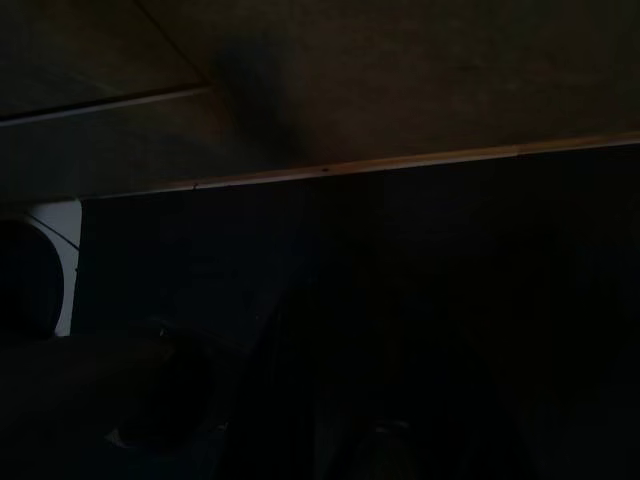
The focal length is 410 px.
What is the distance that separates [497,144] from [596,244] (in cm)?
20.2

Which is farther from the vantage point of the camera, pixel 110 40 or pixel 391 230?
pixel 391 230

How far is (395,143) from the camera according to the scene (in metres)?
0.55

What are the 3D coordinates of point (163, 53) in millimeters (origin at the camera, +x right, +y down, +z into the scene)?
(-134, -155, 344)

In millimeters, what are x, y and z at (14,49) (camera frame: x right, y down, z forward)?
(-254, -153, 335)

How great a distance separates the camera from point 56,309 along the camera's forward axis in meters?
0.79

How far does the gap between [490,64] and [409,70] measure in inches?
2.99

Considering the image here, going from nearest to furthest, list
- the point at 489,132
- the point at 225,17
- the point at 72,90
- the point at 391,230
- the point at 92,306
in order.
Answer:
the point at 225,17 → the point at 72,90 → the point at 489,132 → the point at 391,230 → the point at 92,306

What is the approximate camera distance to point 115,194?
76.3 cm

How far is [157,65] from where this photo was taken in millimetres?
360

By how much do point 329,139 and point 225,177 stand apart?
0.26 meters

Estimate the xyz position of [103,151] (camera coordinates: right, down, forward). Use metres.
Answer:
(-0.292, -0.111, 0.541)

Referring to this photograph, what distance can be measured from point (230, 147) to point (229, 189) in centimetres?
18.8

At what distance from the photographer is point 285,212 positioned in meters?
0.68

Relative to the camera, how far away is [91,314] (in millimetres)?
775

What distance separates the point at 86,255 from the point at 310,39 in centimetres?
68.4

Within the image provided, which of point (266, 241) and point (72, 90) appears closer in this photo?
point (72, 90)

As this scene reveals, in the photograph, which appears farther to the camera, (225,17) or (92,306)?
(92,306)

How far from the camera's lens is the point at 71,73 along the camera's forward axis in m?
0.37

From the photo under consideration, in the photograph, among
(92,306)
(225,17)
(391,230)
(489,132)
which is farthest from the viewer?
(92,306)

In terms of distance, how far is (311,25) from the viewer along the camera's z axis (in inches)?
12.51

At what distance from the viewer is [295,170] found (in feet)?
2.23

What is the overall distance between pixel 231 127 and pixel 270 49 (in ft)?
0.51
